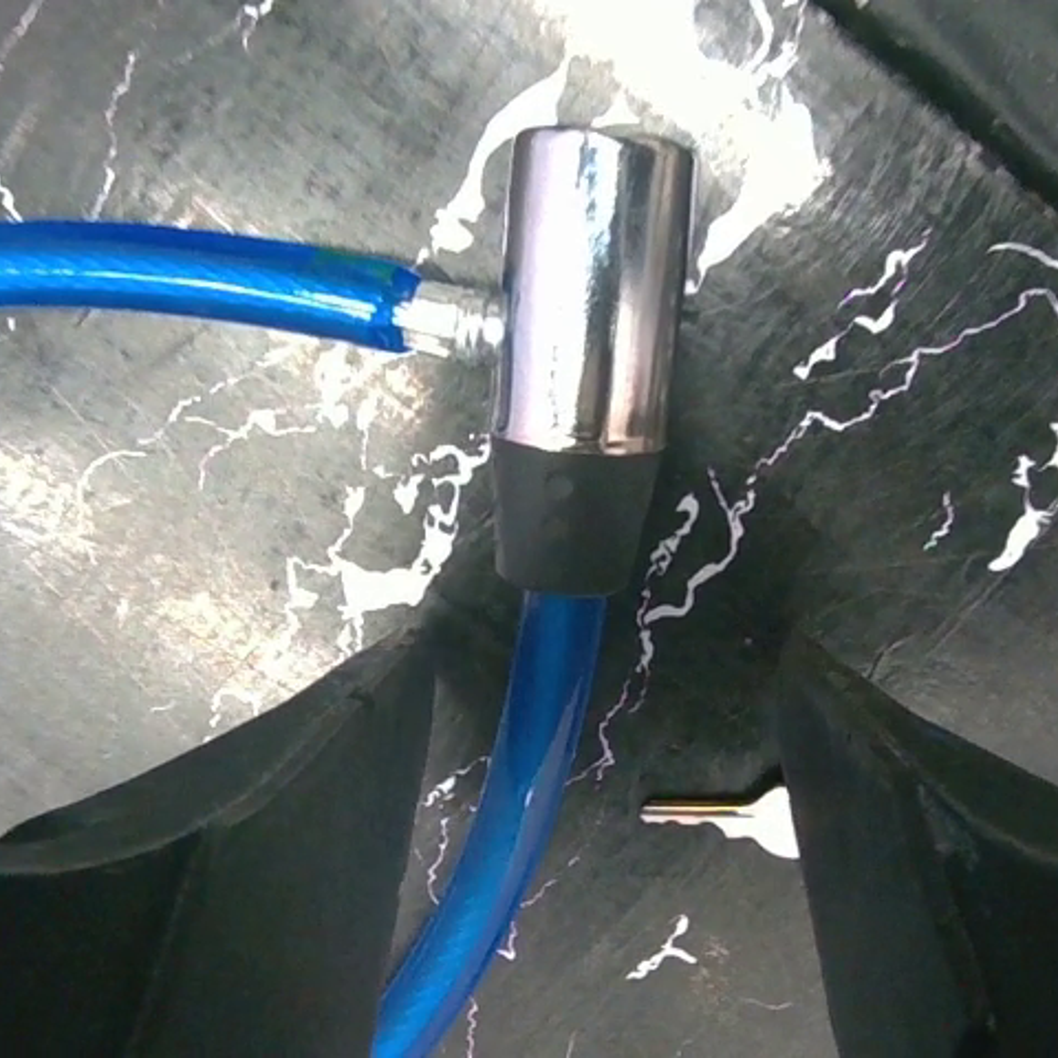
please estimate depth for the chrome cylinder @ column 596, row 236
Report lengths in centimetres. 12.5
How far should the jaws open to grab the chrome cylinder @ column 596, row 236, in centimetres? 2.4
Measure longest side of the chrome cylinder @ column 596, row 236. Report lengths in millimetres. 41
